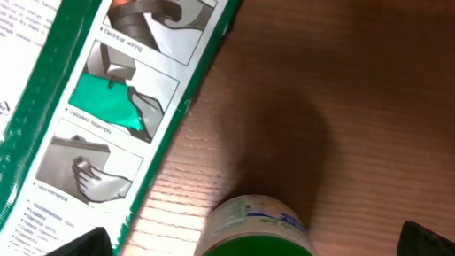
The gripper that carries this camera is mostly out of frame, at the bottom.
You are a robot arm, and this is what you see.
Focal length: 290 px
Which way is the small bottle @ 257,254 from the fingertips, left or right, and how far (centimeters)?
Maybe 0.3 cm right.
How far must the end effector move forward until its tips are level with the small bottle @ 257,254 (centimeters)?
0.8 cm more.
